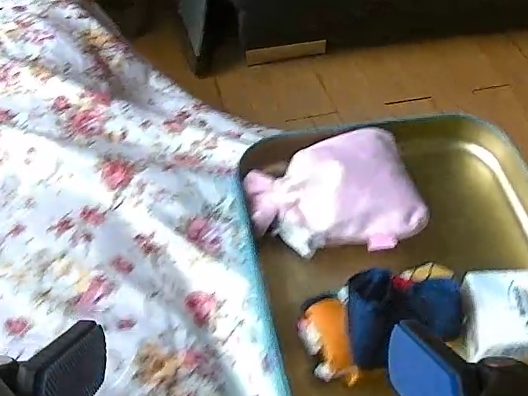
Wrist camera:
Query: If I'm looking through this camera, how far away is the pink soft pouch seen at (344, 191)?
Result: 0.336 m
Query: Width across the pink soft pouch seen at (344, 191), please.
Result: 0.086 m
